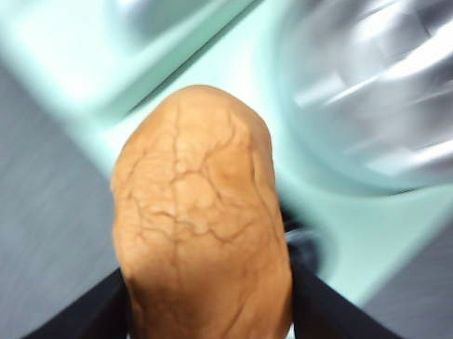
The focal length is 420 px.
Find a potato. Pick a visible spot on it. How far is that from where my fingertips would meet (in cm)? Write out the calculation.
Where the fingertips would meet: at (211, 278), depth ≈ 12.3 cm
Potato: at (199, 243), depth ≈ 10.7 cm
Ahead = object depth - fingertip depth = 10.7 - 12.3 = -1.6 cm
Right of the fingertips ≈ -0.3 cm
Down from the fingertips ≈ -1.3 cm
Distance = √(ahead² + right² + down²) = √((-1.6)² + (-0.3)² + (-1.3)²) = 2.1 cm
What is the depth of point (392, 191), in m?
0.259
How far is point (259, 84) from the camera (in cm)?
26.8
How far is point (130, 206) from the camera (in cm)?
11.6
